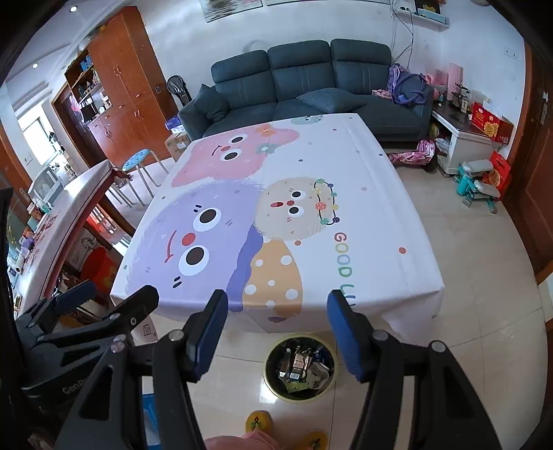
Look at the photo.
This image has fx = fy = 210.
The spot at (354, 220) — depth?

About 34.0 centimetres.

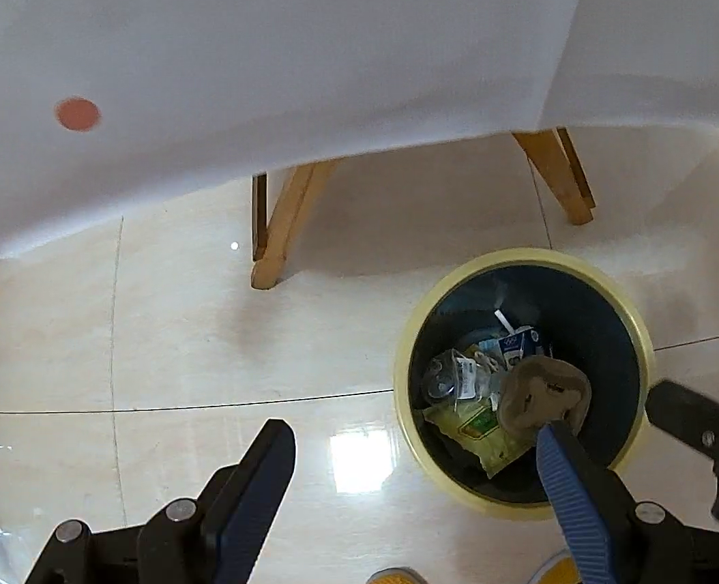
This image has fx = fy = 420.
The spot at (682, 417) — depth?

About 9.3 centimetres.

